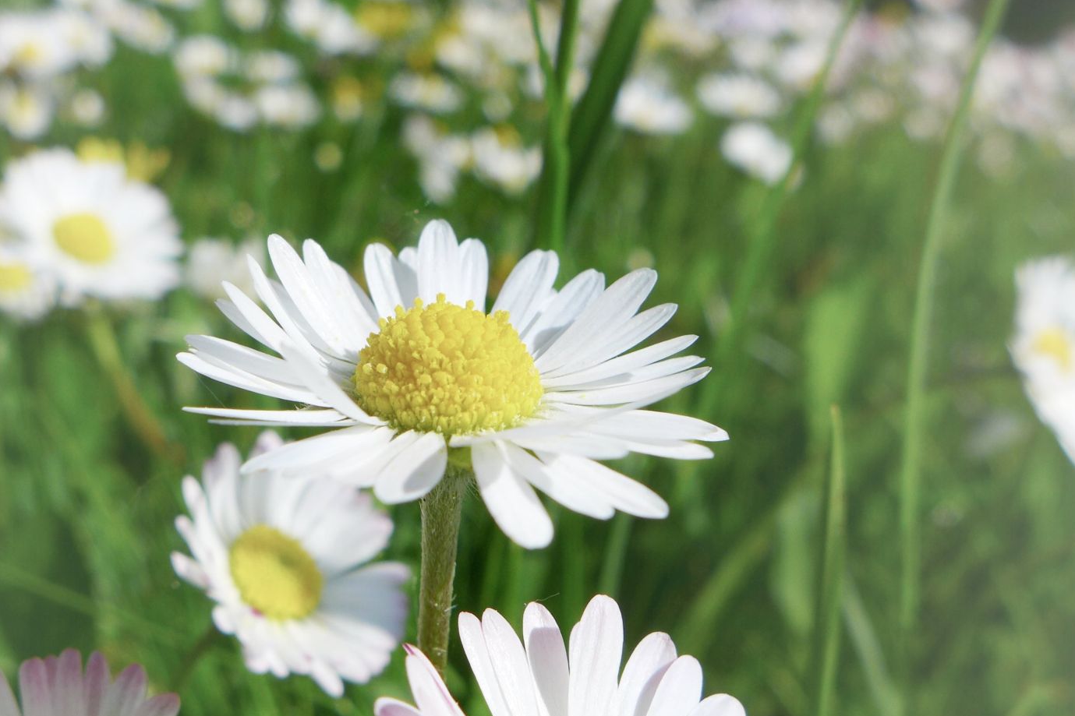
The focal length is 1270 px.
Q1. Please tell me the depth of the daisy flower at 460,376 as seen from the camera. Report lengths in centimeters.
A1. 5.7

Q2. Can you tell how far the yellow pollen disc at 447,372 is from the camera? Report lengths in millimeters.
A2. 57

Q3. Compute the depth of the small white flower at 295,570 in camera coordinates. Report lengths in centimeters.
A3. 7.8

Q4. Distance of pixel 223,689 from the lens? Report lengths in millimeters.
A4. 83

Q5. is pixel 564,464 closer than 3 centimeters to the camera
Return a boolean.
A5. false

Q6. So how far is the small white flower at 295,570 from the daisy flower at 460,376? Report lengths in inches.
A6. 1.0

